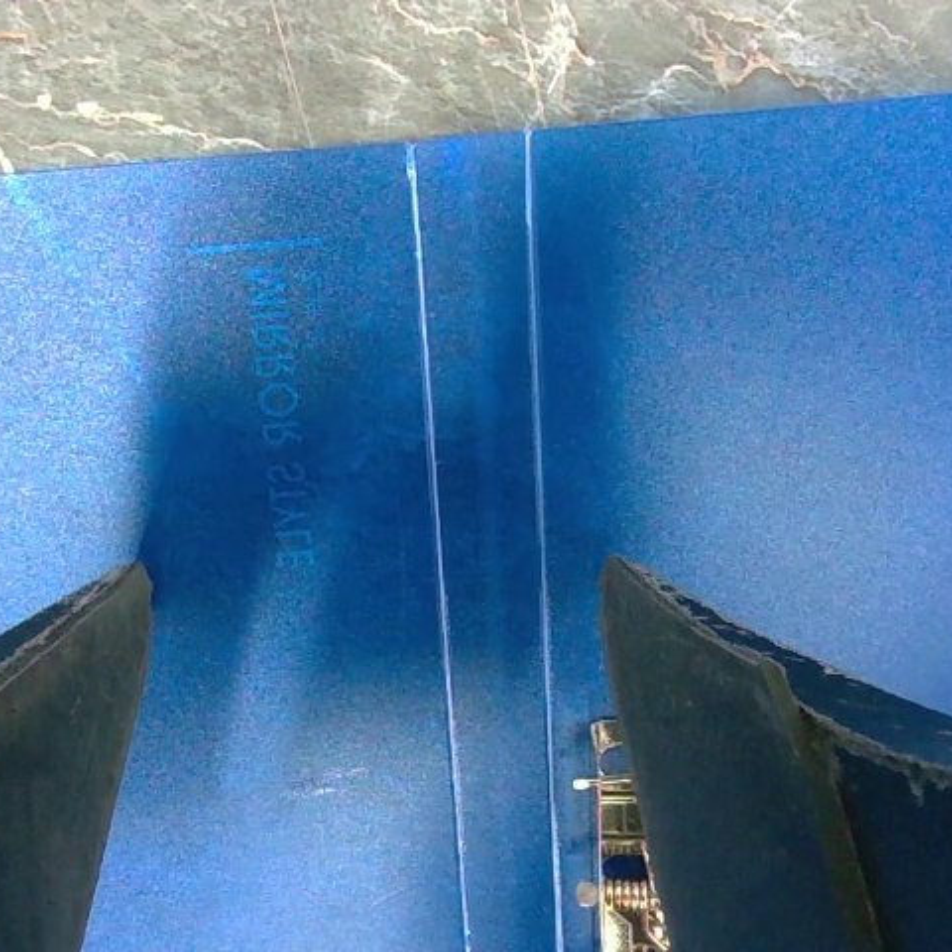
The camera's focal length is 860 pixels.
left or right from the gripper to the blue cover at (782, 352) = Right
the metal clip at (619, 891) left/right from fingers = Right: 47 millimetres
the blue cover at (782, 352) forward distance from tips along the approach axis = 28 millimetres
